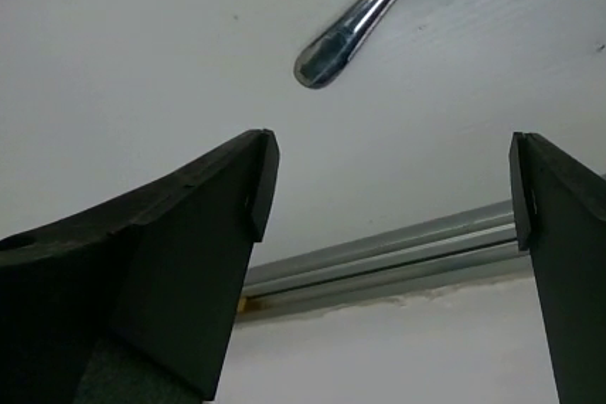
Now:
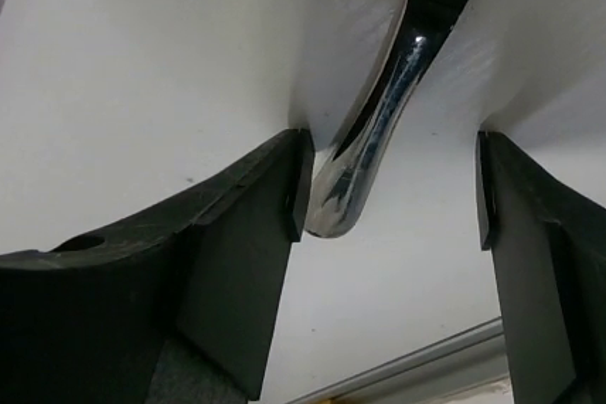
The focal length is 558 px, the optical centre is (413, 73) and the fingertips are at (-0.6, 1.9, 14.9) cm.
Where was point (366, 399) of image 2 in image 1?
[279, 301]
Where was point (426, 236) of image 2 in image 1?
[385, 117]
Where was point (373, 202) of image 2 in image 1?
[354, 70]
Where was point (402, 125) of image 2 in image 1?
[398, 5]
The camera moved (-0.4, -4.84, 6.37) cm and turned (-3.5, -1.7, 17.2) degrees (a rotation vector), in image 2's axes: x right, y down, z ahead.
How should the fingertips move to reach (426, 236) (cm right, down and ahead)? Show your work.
In image 1: (385, 117)
Lens distortion: small
With the camera's turn undone = (385, 117) rotated by (3.5, 1.7, -17.2) degrees = (411, 87)
Parallax in y = 87 - 236 = -149 px
Pixels from centre = 87 - 73 = 14 px
Depth = (focal length * move down - pixels from centre * move ahead) / parallax = (558 * (-4.84) - 14 * 6.37) / (-149) = (-2700.72 - 89.18) / (-149) = -2789.9 / (-149) = 18.7 cm
Right of the camera = (x - centre x) * depth / focal length = (426 - 413) * 18.7 / 558 = 0.4 cm
Down from the camera = (y - centre y) * depth / focal length = (236 - 73) * 18.7 / 558 = 5.5 cm
Offset = (right, down, depth) - fingertips = (0.4, 5.5, 18.7) - (-0.6, 1.9, 14.9) = (1.0, 3.6, 3.8) cm
Would closing now pinch that exact spot? no
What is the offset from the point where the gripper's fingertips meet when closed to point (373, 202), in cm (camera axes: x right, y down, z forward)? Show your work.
In image 1: (354, 70)
Lens distortion: small
With the camera's turn undone = (354, 70) rotated by (3.5, 1.7, -17.2) degrees = (367, 52)
Parallax in y = 52 - 202 = -150 px
Pixels from centre = 52 - 73 = -21 px
Depth = (focal length * move down - pixels from centre * move ahead) / parallax = (558 * (-4.84) - (-21) * 6.37) / (-150) = (-2700.72 - (-133.77)) / (-150) = -2566.95 / (-150) = 17.1 cm
Right of the camera = (x - centre x) * depth / focal length = (373 - 413) * 17.1 / 558 = -1.2 cm
Down from the camera = (y - centre y) * depth / focal length = (202 - 73) * 17.1 / 558 = 4.0 cm
Offset = (right, down, depth) - fingertips = (-1.2, 4.0, 17.1) - (-0.6, 1.9, 14.9) = (-0.6, 2.1, 2.2) cm
Would closing now pinch that exact spot? no
